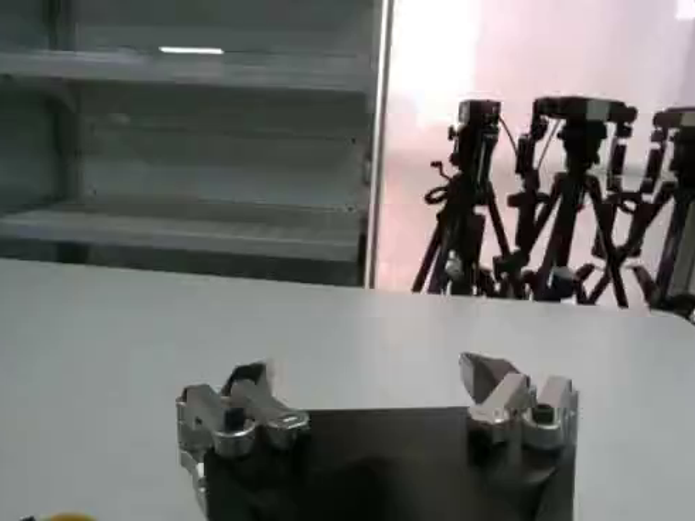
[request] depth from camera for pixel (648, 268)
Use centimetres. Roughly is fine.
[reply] 137 centimetres
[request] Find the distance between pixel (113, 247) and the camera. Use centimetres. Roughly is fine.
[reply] 145 centimetres
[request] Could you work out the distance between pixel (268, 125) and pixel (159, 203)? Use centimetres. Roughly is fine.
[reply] 39 centimetres
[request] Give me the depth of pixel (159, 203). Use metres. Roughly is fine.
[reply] 1.38 metres
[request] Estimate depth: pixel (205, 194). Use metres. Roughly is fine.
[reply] 1.42 metres
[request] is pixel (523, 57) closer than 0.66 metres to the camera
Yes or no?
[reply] no
